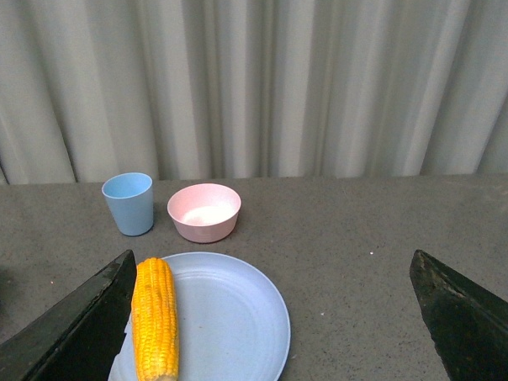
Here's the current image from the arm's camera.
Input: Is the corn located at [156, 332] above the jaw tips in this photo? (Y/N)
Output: N
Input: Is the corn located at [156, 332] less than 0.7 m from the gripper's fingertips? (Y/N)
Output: Y
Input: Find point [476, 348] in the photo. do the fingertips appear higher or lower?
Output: higher
